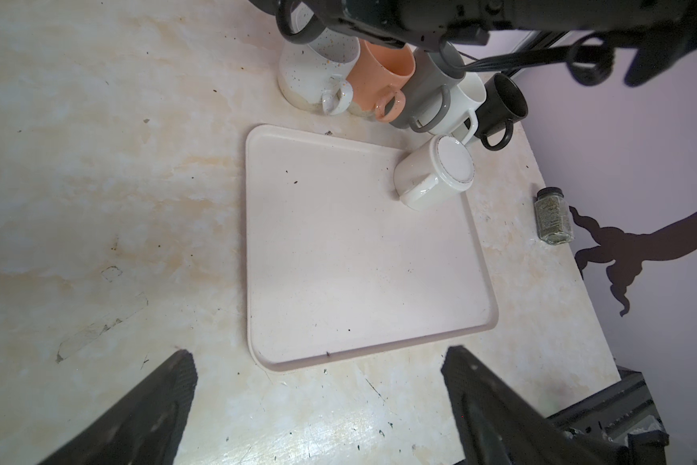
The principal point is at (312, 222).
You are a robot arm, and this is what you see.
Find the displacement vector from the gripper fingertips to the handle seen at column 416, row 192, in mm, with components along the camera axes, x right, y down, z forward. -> [135, -79, 275]
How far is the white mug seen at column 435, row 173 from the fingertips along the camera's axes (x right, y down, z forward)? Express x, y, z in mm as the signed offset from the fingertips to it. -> [155, -102, 262]
